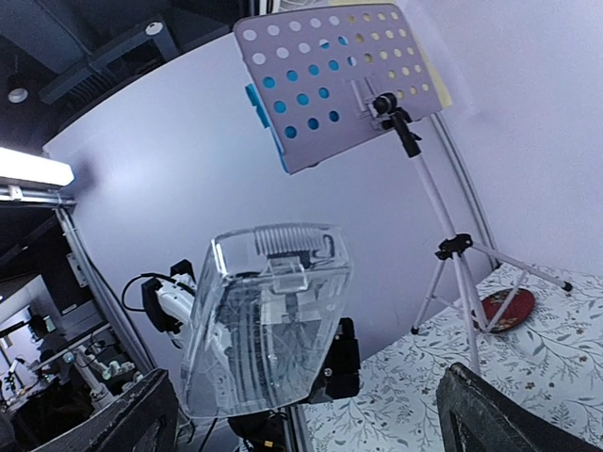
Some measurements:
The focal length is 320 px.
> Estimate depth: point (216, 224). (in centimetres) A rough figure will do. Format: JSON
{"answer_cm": 78}
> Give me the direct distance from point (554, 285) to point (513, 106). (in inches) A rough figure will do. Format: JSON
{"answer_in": 16}
